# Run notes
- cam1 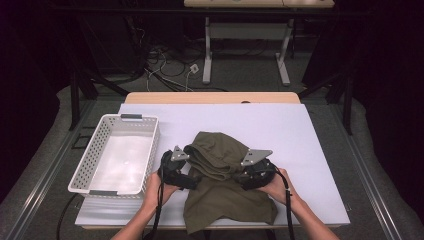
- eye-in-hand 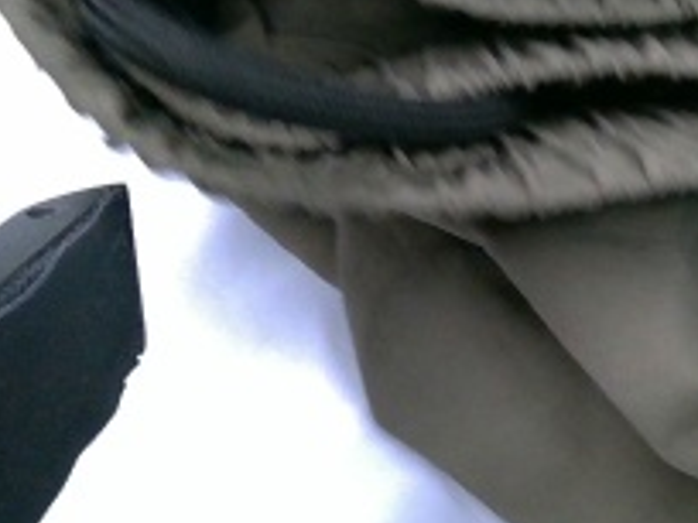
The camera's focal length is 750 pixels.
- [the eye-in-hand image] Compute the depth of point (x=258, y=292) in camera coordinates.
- 0.158 meters.
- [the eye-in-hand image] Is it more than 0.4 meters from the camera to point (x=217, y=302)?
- No.
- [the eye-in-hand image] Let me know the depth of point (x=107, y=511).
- 0.142 meters.
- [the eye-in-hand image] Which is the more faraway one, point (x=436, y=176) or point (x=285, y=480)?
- Point (x=285, y=480).
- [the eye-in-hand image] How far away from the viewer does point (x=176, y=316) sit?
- 0.157 meters.
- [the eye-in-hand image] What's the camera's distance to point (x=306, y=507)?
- 0.141 meters.
